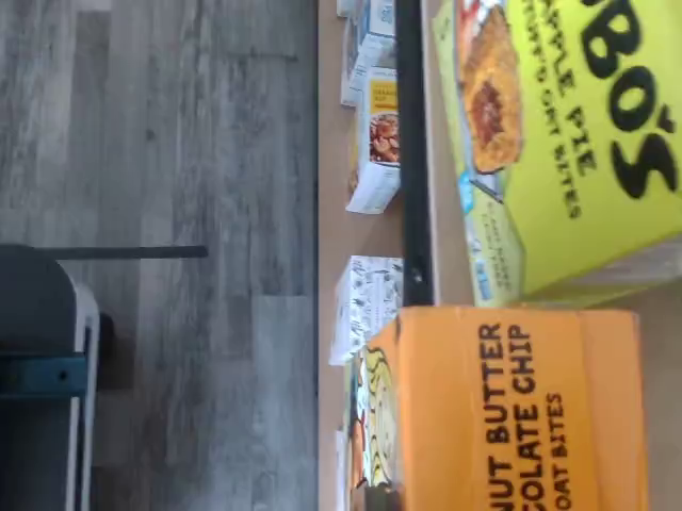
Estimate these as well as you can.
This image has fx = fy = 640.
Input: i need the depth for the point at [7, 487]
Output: ~61.5 cm
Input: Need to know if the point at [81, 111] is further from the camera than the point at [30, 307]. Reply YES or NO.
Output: YES
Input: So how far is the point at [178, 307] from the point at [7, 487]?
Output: ~40.8 cm
